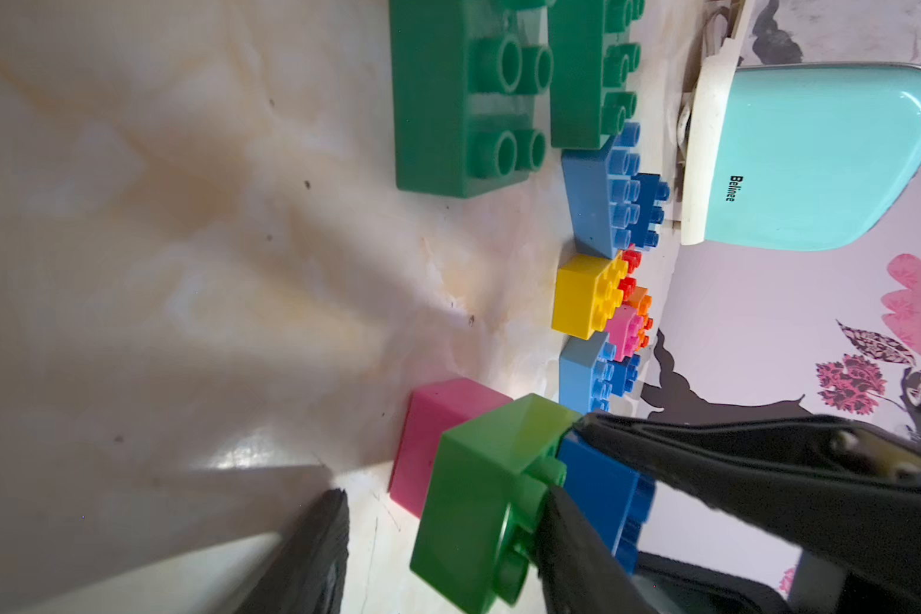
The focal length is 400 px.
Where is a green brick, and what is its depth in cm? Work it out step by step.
Pixel: (480, 502)
Endpoints: (431, 479), (539, 521)
Apparent size = sqrt((539 - 431)^2 + (521 - 479)^2) = 116 px
Physical size ≈ 2.4 cm
Depth = focal length * physical size / apparent size = 400 * 2.4 / 116 = 8.3 cm
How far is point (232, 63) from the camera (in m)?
0.056
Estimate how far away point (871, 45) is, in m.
0.319
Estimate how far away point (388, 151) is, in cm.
8.5
